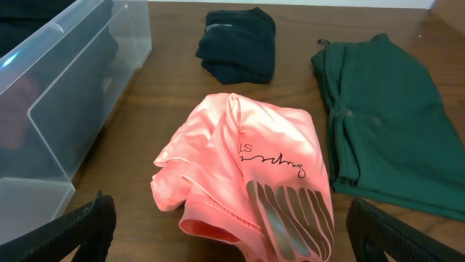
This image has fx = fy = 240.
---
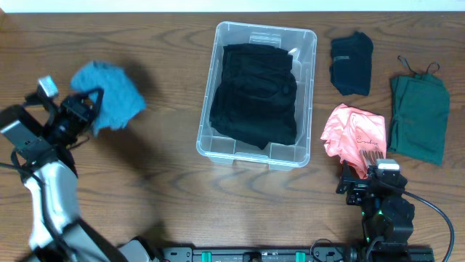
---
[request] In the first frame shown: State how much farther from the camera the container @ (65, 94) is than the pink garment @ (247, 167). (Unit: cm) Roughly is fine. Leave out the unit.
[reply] 3
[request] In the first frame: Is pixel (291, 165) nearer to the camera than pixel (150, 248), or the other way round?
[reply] pixel (291, 165)
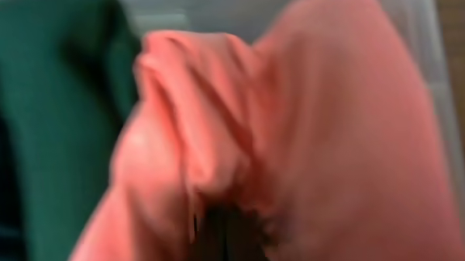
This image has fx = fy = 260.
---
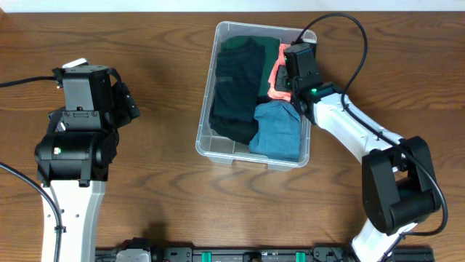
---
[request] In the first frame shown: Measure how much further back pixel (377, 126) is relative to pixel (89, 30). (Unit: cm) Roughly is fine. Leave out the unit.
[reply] 5
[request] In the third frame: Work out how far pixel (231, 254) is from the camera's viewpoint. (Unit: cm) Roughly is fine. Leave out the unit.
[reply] 6
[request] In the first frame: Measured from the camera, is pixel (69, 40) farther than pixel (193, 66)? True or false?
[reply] false
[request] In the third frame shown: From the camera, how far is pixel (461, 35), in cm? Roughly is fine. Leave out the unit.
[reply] 23
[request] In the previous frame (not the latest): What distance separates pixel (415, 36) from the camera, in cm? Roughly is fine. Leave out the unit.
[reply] 23
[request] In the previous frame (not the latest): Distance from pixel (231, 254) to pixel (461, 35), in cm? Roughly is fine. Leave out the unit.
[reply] 28
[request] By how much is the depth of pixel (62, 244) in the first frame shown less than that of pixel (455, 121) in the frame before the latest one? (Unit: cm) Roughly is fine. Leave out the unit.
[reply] 14
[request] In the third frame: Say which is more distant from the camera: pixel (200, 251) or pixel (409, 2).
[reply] pixel (409, 2)
